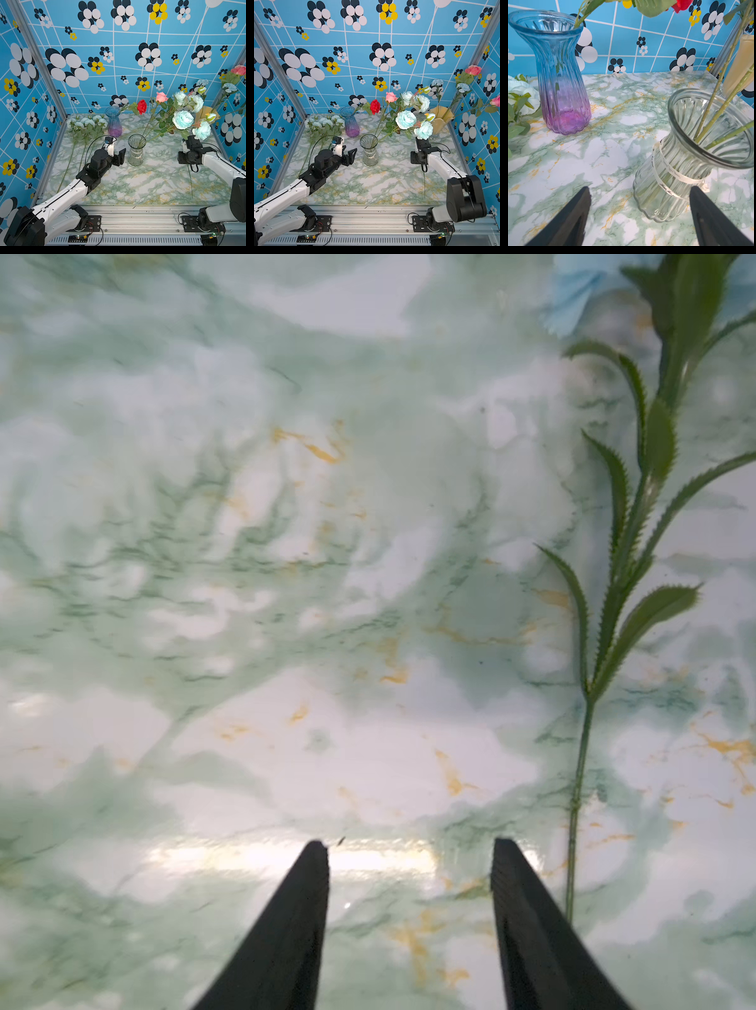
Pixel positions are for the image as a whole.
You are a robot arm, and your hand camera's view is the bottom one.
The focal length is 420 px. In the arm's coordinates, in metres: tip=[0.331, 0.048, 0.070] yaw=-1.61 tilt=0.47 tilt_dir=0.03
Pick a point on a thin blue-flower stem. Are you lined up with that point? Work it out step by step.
Thin blue-flower stem: at (615, 620)
Spot straight below the gripper: (406, 770)
Gap right in the image ≈ 0.073 m
Gap up in the image ≈ 0.052 m
Image right, in the arm's axes = (cos(yaw), sin(yaw)) = (cos(-1.61), sin(-1.61)) = (-0.039, -0.999)
Image up, in the arm's axes = (-sin(yaw), cos(yaw)) = (0.999, -0.039)
Move = gap right * image right + gap up * image up = 0.073 * (-0.039, -0.999) + 0.052 * (0.999, -0.039) = (0.049, -0.075) m
New position = tip + move = (0.331, 0.048) + (0.049, -0.075) = (0.380, -0.027) m
Distance to move = sqrt(0.049^2 + (-0.075)^2) = 0.090 m
Lined up (within 0.02 m)? 0.090 >= 0.02, so no
